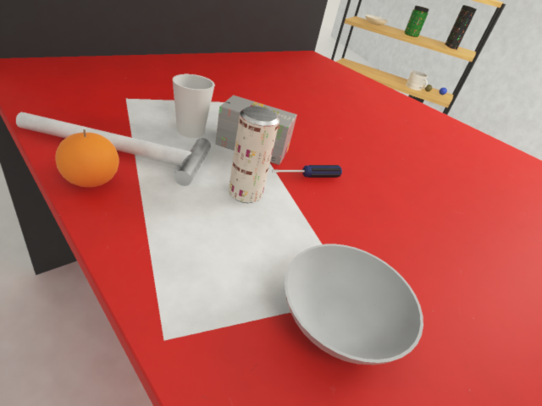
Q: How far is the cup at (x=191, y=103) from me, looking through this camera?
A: 0.602 metres
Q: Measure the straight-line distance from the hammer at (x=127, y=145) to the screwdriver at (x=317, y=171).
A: 0.312 metres
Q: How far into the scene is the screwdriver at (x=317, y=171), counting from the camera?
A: 0.609 metres
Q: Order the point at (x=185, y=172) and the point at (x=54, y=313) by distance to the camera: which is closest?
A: the point at (x=185, y=172)
